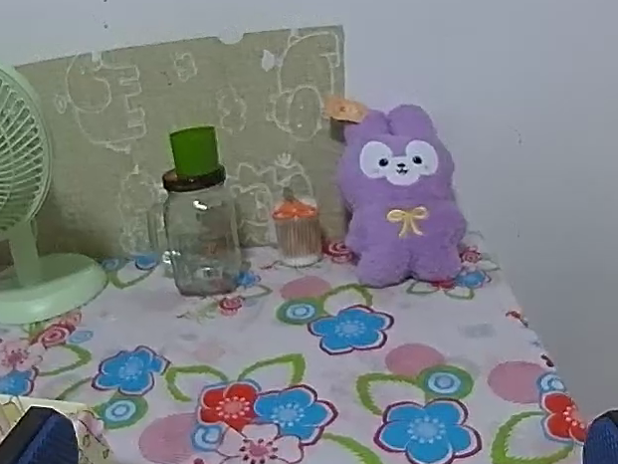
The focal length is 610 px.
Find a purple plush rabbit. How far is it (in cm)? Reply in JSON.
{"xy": [396, 170], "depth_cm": 68.6}
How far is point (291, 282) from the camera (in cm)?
70.8
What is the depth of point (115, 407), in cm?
49.8
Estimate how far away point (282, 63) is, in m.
0.738
